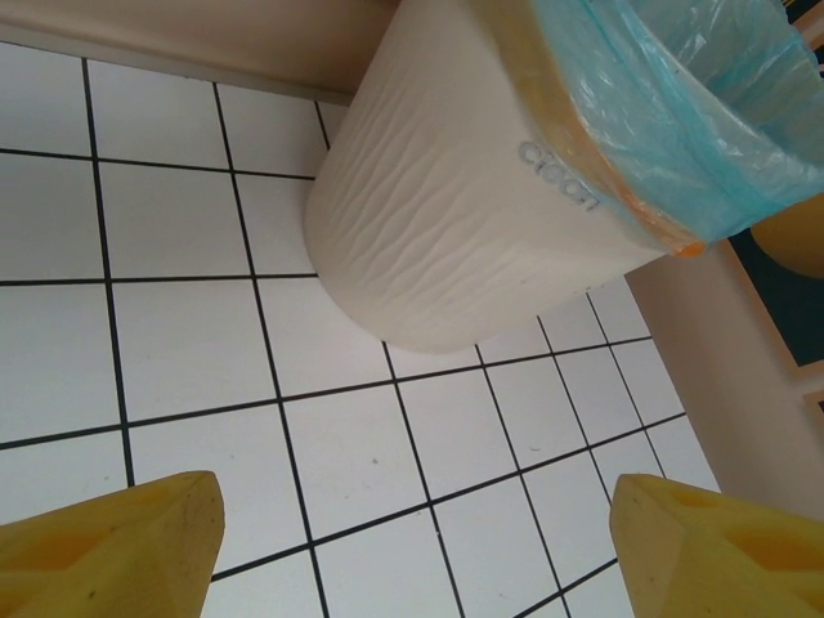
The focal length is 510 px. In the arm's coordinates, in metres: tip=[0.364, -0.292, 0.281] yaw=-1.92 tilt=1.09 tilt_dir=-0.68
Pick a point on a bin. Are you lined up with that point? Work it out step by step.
Bin: pixel (451, 219)
Where the gripper would land if lowered vertically: (169, 572)
Offset right in the image: about 0.088 m
Offset up in the image: about 0.180 m
Image right, in the arm's axes = (cos(yaw), sin(yaw)) = (cos(-1.92), sin(-1.92)) = (-0.342, -0.940)
Image up, in the arm's axes = (-sin(yaw), cos(yaw)) = (0.940, -0.342)
Move = offset right * image right + offset up * image up = 0.088 * (-0.342, -0.940) + 0.180 * (0.940, -0.342) = (0.139, -0.144) m
Target = tip + move = (0.364, -0.292) + (0.139, -0.144) = (0.503, -0.436) m
Distance to move = sqrt(0.139^2 + (-0.144)^2) = 0.200 m
Lined up (within 0.02 m)? 0.200 >= 0.02, so no
